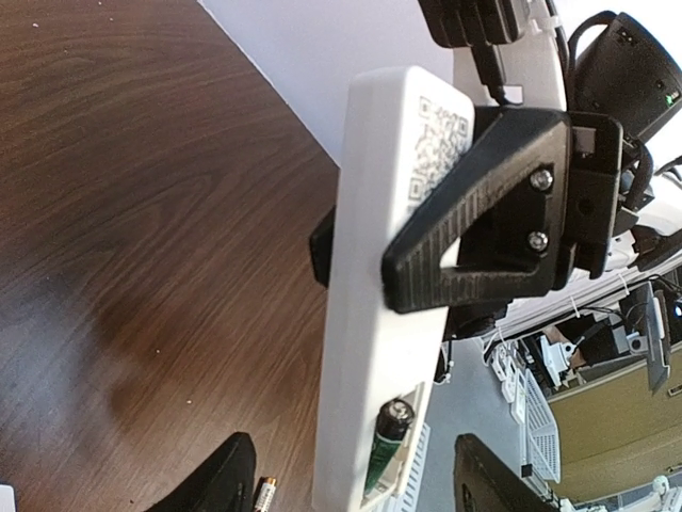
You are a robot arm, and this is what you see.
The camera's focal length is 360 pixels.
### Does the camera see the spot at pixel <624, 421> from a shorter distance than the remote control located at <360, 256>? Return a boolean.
False

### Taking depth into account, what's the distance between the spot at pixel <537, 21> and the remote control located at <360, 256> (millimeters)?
~111 mm

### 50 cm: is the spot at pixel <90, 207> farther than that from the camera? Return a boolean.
False

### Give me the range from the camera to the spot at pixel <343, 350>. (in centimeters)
I'd say 8.9 cm.

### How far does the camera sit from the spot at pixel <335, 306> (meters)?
It's 0.089 m away.

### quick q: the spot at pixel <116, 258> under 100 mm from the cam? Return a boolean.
False

